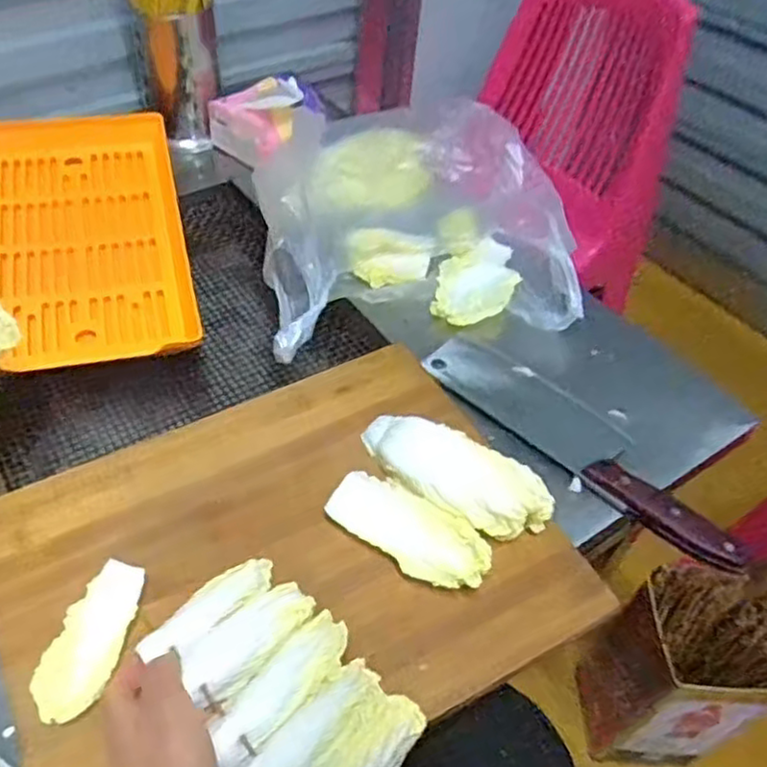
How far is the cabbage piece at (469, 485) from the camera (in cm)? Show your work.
Edges: (367, 425), (545, 526)
True span ≈ 15.0 cm
Span in the image = √((545 - 367)² + (526 - 425)²) = 205 px
Focal length ≈ 700 px
Distance = focal length × true span / span in the image = 700 × 15.0 / 205 = 51.2 cm
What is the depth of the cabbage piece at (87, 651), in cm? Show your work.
Edges: (129, 564), (44, 724)
True span ≈ 11.5 cm
Span in the image = √((129 - 44)² + (724 - 564)²) = 181 px
Distance = focal length × true span / span in the image = 700 × 11.5 / 181 = 44.5 cm
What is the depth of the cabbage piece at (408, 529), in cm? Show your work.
Edges: (334, 489), (485, 575)
True span ≈ 12.3 cm
Span in the image = √((485 - 334)² + (575 - 489)²) = 174 px
Distance = focal length × true span / span in the image = 700 × 12.3 / 174 = 49.5 cm
